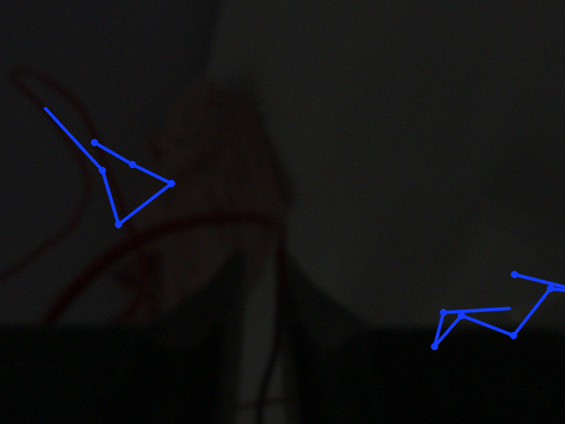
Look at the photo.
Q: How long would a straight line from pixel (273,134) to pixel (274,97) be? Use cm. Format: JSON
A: {"answer_cm": 4.2}
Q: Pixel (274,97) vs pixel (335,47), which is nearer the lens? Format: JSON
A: {"answer": "pixel (335,47)"}
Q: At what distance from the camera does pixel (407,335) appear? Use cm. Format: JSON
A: {"answer_cm": 3.5}
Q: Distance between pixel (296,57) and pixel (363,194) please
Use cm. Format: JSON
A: {"answer_cm": 17.5}
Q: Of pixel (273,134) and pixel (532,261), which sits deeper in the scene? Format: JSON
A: {"answer": "pixel (273,134)"}
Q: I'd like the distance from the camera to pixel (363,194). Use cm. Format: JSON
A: {"answer_cm": 32.0}
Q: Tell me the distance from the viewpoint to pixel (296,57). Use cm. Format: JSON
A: {"answer_cm": 40.0}
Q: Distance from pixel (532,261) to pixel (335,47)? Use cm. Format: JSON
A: {"answer_cm": 24.3}
